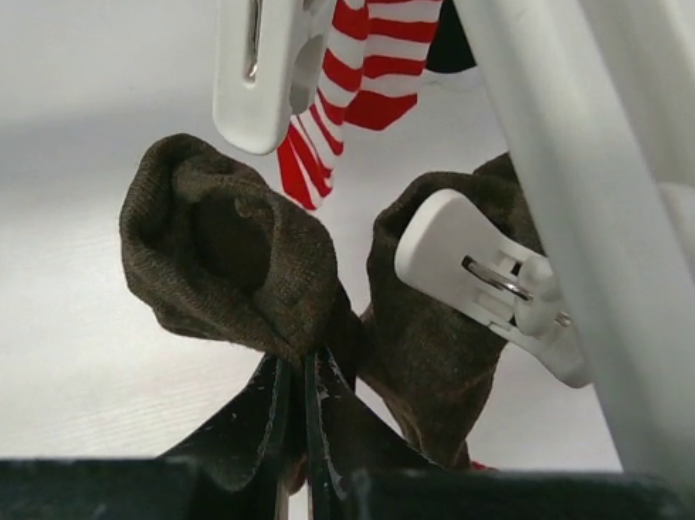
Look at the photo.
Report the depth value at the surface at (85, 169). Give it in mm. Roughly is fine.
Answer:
Approximately 472 millimeters.
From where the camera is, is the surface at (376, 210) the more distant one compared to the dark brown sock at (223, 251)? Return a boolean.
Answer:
true
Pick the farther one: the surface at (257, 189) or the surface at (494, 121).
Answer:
That would be the surface at (494, 121).
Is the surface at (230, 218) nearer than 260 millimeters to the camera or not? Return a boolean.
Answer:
true
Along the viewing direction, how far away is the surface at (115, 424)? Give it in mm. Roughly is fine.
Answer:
The surface at (115, 424) sits about 418 millimeters away.
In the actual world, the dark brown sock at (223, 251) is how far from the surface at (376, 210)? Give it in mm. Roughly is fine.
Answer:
~350 millimeters
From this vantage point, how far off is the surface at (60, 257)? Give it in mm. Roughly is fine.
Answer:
Its depth is about 451 millimeters.
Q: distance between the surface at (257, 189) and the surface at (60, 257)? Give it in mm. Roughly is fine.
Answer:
I'd say 389 millimeters.
